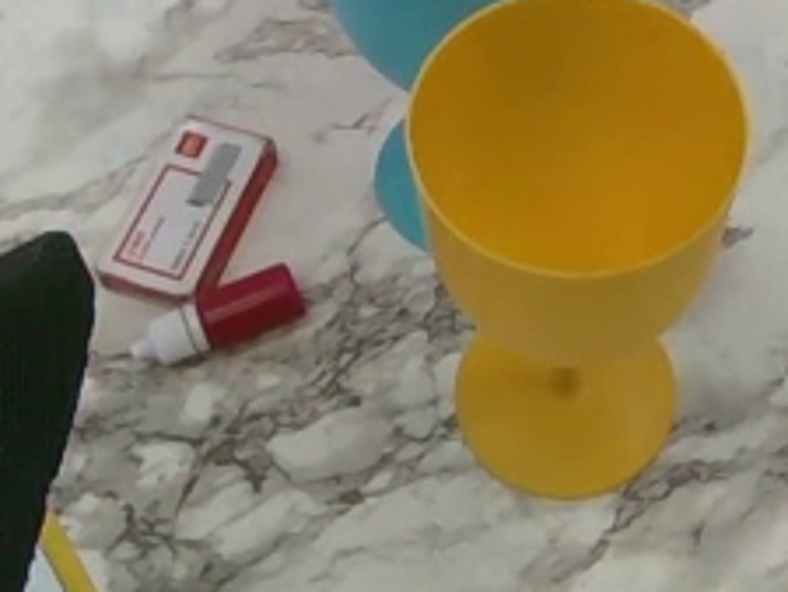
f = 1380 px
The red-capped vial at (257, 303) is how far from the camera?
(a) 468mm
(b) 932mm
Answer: (a) 468mm
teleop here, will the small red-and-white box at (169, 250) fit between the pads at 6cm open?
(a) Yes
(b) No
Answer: (a) Yes
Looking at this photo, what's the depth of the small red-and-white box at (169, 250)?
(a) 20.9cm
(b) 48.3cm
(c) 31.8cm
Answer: (b) 48.3cm
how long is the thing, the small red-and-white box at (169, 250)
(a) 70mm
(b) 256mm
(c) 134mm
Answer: (a) 70mm
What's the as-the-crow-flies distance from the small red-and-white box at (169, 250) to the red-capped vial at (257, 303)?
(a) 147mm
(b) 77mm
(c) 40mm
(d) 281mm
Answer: (c) 40mm
